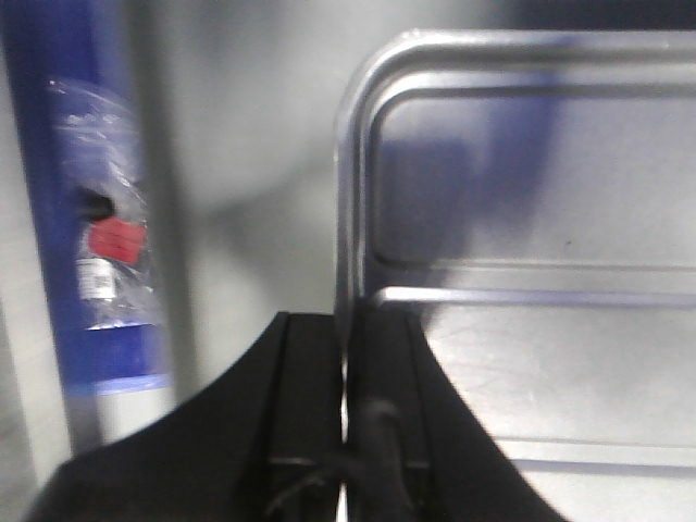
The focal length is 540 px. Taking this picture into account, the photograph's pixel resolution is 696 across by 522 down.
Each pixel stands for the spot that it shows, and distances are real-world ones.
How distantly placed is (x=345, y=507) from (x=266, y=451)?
2.2cm

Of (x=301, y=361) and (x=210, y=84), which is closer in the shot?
(x=301, y=361)

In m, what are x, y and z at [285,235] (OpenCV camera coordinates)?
(-0.017, -0.001, 0.187)

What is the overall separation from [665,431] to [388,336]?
8.7 centimetres

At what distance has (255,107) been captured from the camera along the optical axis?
179 millimetres

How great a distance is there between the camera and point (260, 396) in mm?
81

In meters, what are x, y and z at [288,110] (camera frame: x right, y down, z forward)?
(-0.016, -0.042, 0.179)

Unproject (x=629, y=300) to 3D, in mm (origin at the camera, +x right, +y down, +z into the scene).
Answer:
(69, 15, 127)

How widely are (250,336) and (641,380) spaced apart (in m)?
0.125

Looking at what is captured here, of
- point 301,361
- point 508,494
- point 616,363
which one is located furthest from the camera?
point 616,363

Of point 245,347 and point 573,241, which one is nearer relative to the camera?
point 573,241

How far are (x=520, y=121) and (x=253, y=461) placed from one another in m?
0.086

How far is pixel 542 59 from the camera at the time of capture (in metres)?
0.108

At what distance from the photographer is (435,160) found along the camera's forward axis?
0.388ft

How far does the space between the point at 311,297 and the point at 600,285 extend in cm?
9.8

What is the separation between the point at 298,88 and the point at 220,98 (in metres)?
0.026

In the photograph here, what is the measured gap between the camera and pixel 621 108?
11.2cm

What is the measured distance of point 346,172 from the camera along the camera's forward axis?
114 millimetres

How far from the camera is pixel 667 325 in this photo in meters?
0.128

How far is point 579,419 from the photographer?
13.8cm

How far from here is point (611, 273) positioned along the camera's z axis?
0.125 meters

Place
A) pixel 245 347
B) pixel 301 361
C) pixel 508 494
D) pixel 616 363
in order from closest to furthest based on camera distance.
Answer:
pixel 508 494 → pixel 301 361 → pixel 616 363 → pixel 245 347
